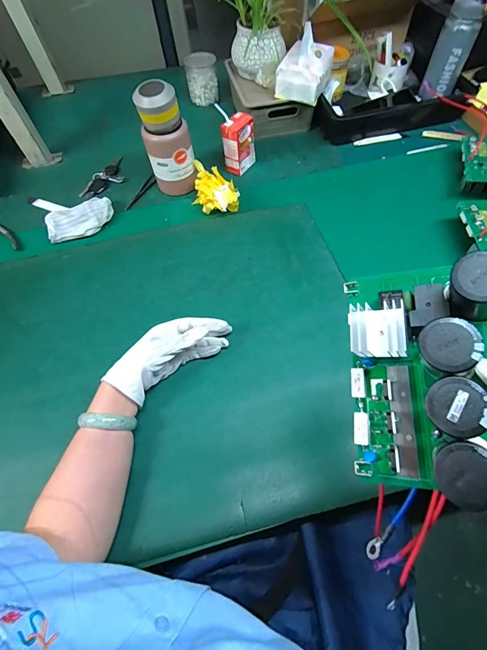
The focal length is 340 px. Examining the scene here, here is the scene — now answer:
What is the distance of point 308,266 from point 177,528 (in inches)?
17.07

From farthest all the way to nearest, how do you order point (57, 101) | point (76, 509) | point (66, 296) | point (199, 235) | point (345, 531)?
point (57, 101) → point (199, 235) → point (66, 296) → point (345, 531) → point (76, 509)

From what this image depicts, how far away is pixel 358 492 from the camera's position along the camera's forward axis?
0.433 m

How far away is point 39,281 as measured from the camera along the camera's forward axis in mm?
608

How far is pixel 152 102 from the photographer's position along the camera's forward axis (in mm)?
549

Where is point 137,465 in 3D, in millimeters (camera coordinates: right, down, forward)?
(-134, 175, 460)

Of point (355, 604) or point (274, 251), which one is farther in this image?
point (274, 251)

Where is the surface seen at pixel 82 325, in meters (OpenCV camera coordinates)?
(-0.260, -0.004, 0.567)

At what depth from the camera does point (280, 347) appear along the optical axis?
533mm

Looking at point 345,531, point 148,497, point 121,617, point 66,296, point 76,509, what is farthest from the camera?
point 66,296

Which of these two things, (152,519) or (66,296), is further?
(66,296)

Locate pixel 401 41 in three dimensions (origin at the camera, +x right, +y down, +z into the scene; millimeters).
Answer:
(426, -766, 828)

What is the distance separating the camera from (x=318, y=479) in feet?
1.445

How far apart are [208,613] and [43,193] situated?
0.779 meters

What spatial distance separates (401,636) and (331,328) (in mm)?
404

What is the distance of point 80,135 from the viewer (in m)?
0.827

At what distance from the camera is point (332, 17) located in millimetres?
752

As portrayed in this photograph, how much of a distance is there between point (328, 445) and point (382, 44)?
35.62 inches

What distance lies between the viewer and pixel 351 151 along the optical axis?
75.9 cm

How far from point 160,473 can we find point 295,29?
999 millimetres

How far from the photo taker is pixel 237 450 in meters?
0.467

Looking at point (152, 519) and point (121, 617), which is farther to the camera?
point (152, 519)

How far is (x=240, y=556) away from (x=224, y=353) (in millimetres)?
262
